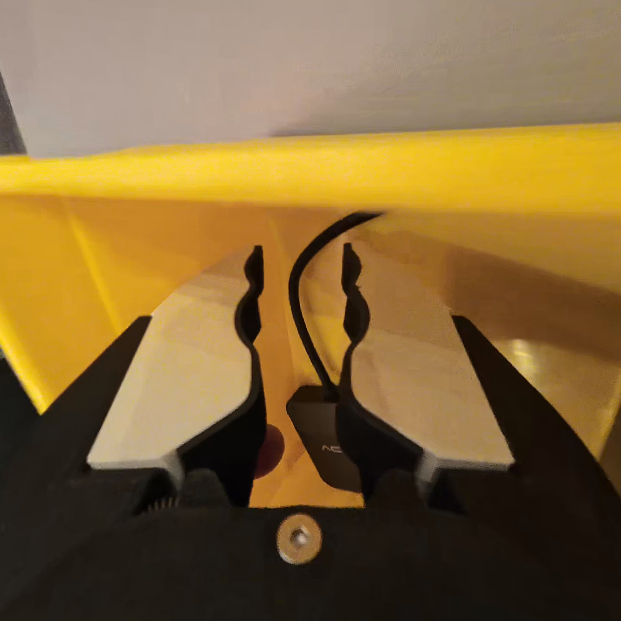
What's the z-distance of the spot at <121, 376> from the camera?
Approximately 7.7 centimetres.
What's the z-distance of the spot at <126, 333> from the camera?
Approximately 8.7 centimetres.
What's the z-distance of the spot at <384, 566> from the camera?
Approximately 5.0 centimetres.
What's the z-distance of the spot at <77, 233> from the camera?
Approximately 9.8 centimetres.
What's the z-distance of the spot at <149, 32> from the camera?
Approximately 14.7 centimetres.
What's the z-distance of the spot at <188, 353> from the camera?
Approximately 8.2 centimetres.
